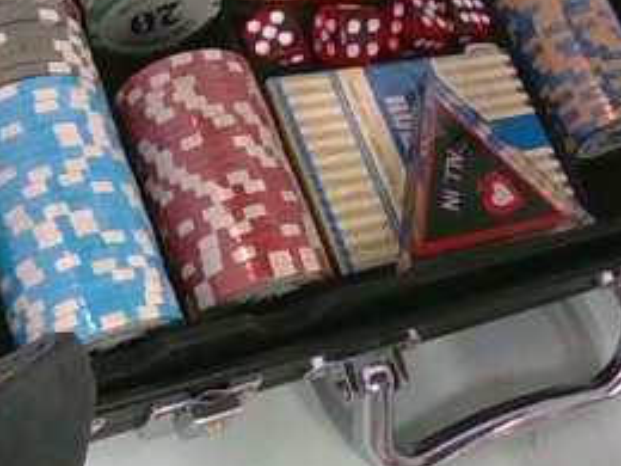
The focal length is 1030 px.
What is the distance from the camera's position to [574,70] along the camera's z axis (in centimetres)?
33.9

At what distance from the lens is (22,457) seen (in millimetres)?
125

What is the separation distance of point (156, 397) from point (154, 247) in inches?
1.45

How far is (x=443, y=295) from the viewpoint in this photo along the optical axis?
289 millimetres

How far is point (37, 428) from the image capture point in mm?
131

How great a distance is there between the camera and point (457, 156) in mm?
311

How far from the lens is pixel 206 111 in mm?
272

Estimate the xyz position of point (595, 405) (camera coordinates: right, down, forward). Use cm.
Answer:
(9.4, 5.7, 33.2)

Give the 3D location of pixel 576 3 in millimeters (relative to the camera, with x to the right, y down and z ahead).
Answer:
(91, -78, 345)

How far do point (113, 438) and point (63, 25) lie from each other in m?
0.109

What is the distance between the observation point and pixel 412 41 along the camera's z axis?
13.31 inches

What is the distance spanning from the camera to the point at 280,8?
0.326 meters

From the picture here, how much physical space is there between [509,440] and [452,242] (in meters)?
0.068

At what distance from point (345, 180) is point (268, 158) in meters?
0.035

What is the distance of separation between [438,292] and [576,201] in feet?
0.228

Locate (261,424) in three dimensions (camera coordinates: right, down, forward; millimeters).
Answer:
(-13, 54, 290)

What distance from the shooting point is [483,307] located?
29.6 cm

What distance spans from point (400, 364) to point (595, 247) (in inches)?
3.19
